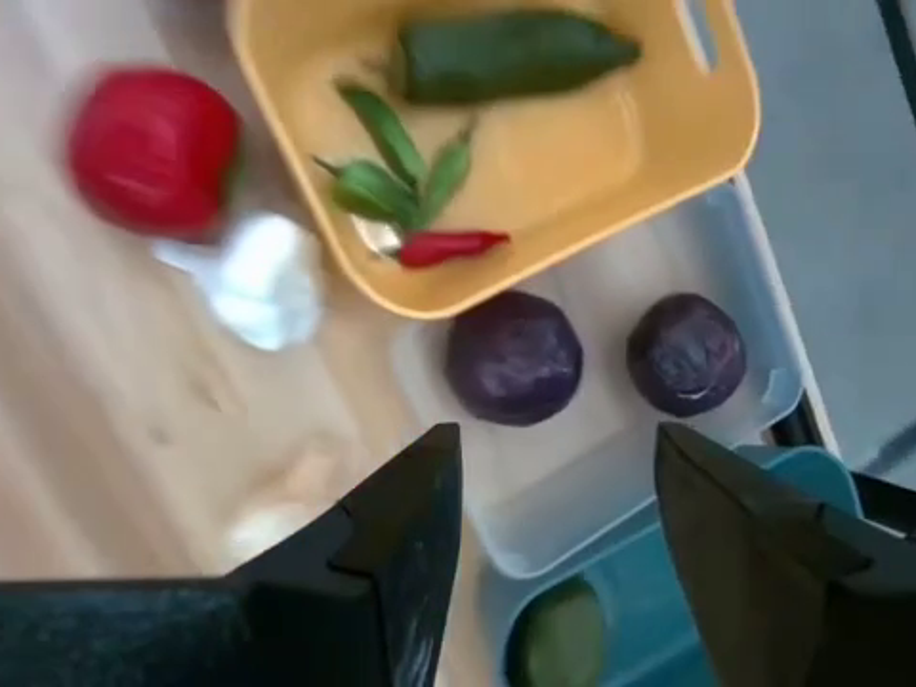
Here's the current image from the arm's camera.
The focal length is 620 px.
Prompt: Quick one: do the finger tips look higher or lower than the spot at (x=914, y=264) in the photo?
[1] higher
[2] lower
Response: [2]

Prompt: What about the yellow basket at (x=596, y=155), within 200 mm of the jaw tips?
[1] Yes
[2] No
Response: [2]

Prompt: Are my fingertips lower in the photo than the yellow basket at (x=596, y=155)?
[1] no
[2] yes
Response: [2]

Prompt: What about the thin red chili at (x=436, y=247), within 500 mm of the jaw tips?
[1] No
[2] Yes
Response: [2]

